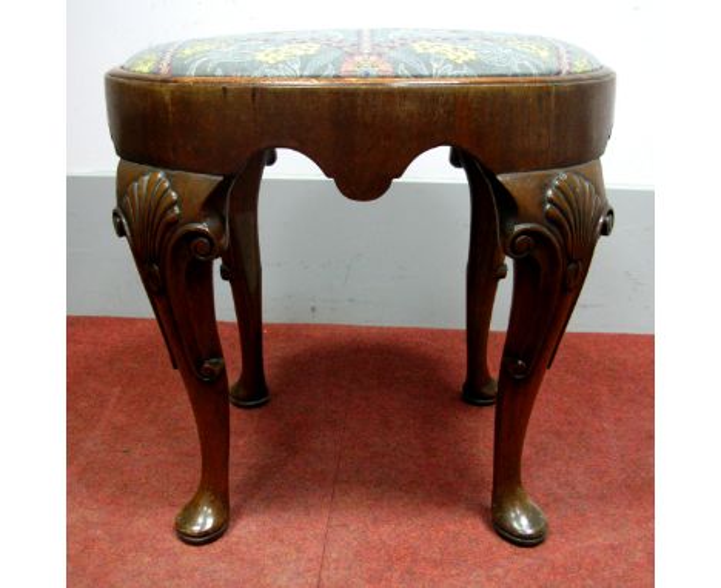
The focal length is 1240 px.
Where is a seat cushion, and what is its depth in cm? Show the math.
Pixel: (364, 57)
Opposite edges: (124, 66), (590, 57)
Apparent size = sqrt((590 - 124)**2 + (66 - 57)**2) = 466 px
Actual size ~ 48.0 cm
Distance = focal length * actual size / apparent size = 1240 * 48.0 / 466 = 127.7 cm
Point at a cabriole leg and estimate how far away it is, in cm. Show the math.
Pixel: (538, 313)
Opposite edges: (504, 534), (560, 171)
Apparent size = sqrt((560 - 504)**2 + (534 - 171)**2) = 367 px
Actual size ~ 39.6 cm
Distance = focal length * actual size / apparent size = 1240 * 39.6 / 367 = 133.8 cm
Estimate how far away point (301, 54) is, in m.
1.269
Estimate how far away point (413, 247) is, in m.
2.026
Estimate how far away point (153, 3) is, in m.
1.958
